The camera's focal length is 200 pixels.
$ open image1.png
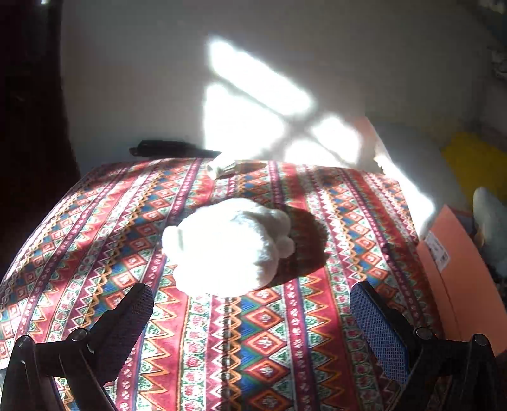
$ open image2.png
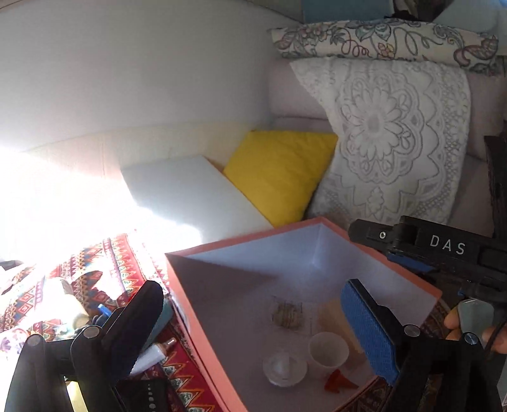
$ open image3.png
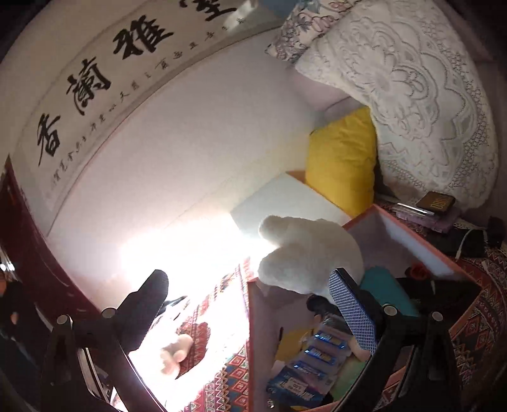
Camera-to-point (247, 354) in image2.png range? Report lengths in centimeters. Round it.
Around 26 centimetres.
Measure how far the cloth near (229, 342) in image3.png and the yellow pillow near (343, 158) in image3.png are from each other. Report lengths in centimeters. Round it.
My estimate is 62 centimetres.
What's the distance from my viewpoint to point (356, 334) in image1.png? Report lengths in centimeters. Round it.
That's 23 centimetres.
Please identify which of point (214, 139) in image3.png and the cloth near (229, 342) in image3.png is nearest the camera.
It looks like the cloth near (229, 342) in image3.png is nearer.
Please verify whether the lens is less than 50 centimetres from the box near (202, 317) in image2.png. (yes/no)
yes
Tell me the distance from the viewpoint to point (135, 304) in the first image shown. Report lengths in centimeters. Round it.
It's roughly 7 centimetres from the lens.
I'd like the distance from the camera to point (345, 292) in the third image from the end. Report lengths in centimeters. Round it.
29 centimetres or so.
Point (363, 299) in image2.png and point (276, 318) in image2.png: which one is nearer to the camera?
That's point (363, 299) in image2.png.
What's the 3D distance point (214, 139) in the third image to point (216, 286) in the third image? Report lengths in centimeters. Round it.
About 61 centimetres, straight-line.
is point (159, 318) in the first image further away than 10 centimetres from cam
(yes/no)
yes
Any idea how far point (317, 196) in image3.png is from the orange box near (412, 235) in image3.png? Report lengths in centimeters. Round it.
Close to 41 centimetres.
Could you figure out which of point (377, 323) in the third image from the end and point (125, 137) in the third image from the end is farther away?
Farther: point (125, 137) in the third image from the end
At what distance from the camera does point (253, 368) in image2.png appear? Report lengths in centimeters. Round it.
Its depth is about 24 centimetres.
